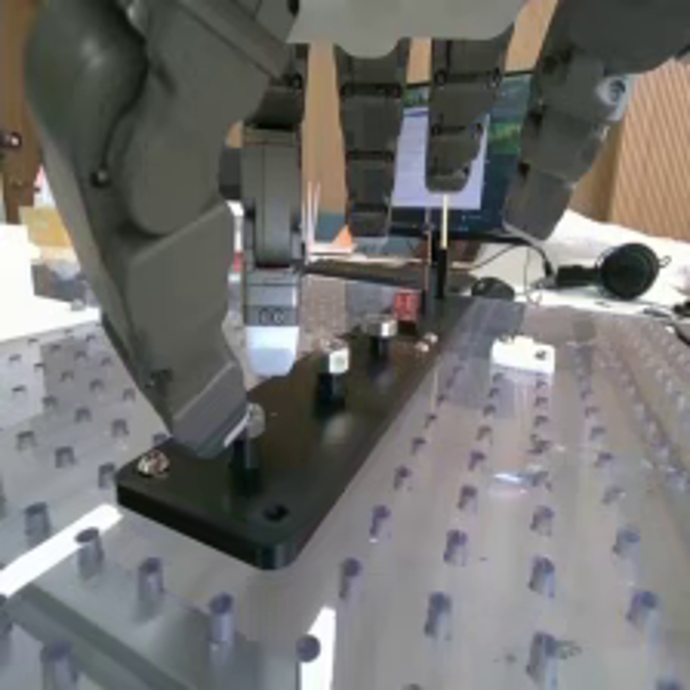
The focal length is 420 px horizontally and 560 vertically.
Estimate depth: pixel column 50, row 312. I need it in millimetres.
334 millimetres
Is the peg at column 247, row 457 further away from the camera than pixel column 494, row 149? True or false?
false
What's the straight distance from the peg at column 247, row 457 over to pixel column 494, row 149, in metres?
1.088 metres
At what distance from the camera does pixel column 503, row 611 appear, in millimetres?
107 millimetres
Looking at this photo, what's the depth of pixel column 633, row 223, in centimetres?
225.2 centimetres
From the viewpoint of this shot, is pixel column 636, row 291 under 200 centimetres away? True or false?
true
